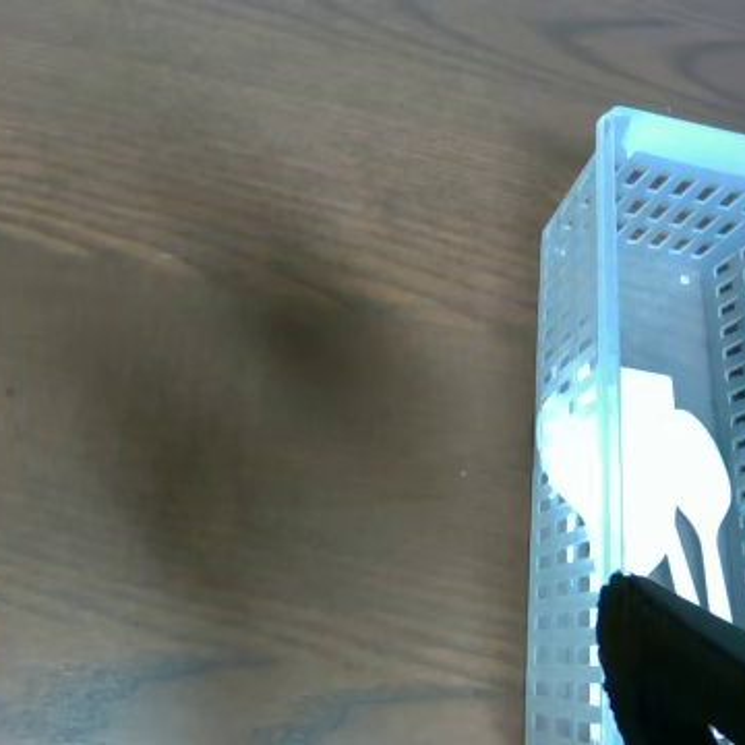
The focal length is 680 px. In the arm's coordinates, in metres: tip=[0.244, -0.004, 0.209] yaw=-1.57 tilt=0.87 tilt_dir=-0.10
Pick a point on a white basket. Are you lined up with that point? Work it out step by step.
White basket: at (710, 288)
Spot straight below the gripper: (208, 643)
Offset right in the picture ~ 0.282 m
Offset up in the picture ~ 0.196 m
Picture right, in the arm's axes = (cos(yaw), sin(yaw)) = (cos(-1.57), sin(-1.57)) = (0.001, -1.000)
Picture up, in the arm's axes = (-sin(yaw), cos(yaw)) = (1.000, 0.001)
Move = offset right * picture right + offset up * picture up = 0.282 * (0.001, -1.000) + 0.196 * (1.000, 0.001) = (0.196, -0.282) m
New position = tip + move = (0.244, -0.004) + (0.196, -0.282) = (0.440, -0.286) m
Distance to move = sqrt(0.196**2 + (-0.282)**2) = 0.343 m
Lined up (within 0.02 m)? 0.343 >= 0.02, so no
